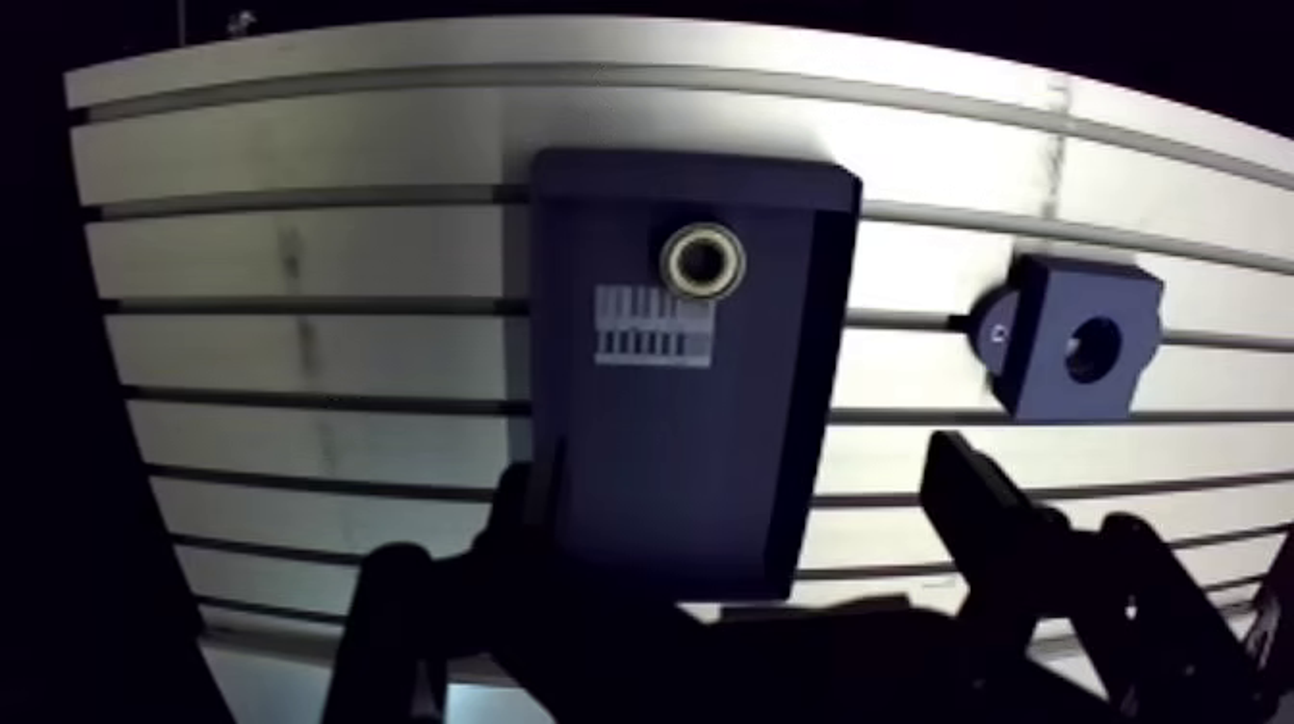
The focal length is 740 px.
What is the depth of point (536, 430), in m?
0.315
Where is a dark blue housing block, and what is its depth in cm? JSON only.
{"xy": [1079, 347], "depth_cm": 32.1}
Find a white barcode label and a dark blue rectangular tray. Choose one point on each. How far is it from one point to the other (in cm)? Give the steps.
White barcode label: at (655, 324), depth ≈ 31.3 cm
Dark blue rectangular tray: at (674, 463), depth ≈ 34.3 cm
Gap in the image plane ≈ 6.4 cm
Depth gap = 34.3 − 31.3 = 3.0 cm
Straight-line distance = √(gap in the image plane² + depth gap²) = √(6.4² + 3.0²) = 7.1 cm
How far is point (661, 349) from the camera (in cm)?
31.8
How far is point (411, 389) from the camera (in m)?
0.335
